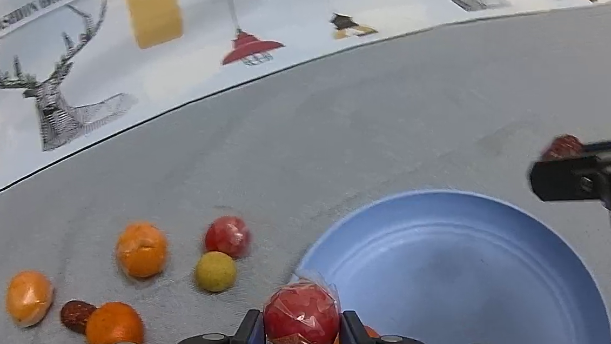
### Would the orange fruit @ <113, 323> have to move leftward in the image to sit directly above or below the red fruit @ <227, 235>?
no

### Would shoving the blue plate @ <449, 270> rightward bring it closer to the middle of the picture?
no

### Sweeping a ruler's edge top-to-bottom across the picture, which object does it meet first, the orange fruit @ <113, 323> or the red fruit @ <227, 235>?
the red fruit

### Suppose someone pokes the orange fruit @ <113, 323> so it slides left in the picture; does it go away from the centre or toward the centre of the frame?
away from the centre

